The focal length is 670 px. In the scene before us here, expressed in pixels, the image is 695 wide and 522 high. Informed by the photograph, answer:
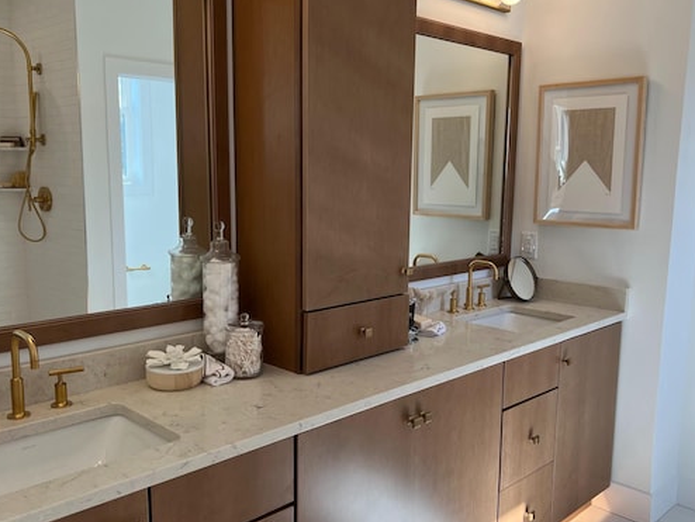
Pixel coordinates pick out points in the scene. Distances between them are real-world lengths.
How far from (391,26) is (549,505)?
181 cm

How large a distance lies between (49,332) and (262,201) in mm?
642

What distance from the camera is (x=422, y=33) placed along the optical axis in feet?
8.25

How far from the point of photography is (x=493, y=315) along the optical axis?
9.25 ft

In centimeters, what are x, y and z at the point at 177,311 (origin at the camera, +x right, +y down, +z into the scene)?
(-48, 14, 188)

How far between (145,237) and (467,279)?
1.47 metres

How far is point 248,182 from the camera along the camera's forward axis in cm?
191

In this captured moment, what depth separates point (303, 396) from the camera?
1669 mm

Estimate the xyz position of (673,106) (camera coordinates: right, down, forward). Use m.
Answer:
(1.26, -0.60, 2.59)

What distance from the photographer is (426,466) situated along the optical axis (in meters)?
1.90

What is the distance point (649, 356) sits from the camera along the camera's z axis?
8.92 ft

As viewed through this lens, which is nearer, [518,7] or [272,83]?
[272,83]

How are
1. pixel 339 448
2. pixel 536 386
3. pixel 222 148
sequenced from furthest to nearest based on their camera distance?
pixel 536 386
pixel 222 148
pixel 339 448

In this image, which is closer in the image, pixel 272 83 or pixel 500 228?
pixel 272 83

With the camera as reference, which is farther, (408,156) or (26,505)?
(408,156)

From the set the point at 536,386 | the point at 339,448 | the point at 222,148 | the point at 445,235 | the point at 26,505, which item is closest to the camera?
the point at 26,505

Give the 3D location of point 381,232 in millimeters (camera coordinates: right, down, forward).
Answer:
(103, -83, 1980)

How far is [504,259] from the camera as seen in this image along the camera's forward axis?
3.06 metres

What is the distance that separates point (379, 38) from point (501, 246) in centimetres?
143

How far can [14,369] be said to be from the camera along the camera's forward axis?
58.8 inches

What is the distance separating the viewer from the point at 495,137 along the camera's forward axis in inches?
115

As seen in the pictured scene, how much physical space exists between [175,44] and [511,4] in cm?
160

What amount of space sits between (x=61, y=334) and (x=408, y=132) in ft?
3.70
